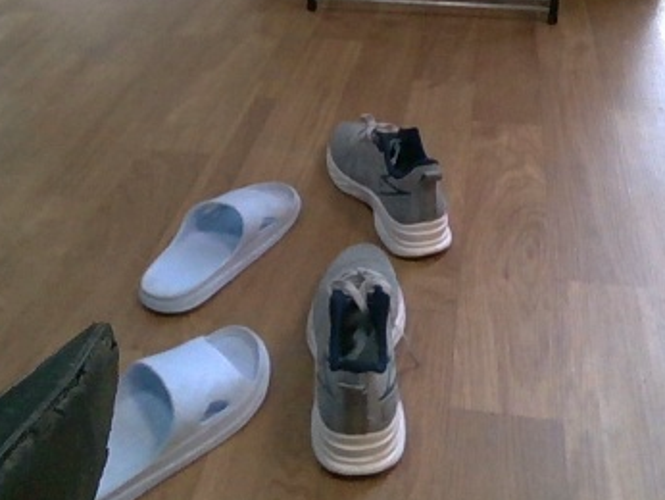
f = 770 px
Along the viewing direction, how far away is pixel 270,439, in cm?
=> Close to 72.2 cm.
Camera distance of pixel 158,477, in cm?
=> It's about 66.5 cm away.
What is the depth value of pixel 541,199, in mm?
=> Around 999 mm.
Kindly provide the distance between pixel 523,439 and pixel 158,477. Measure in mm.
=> Approximately 323 mm.
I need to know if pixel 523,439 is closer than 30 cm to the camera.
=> no
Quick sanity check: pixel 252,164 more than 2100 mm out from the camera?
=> no
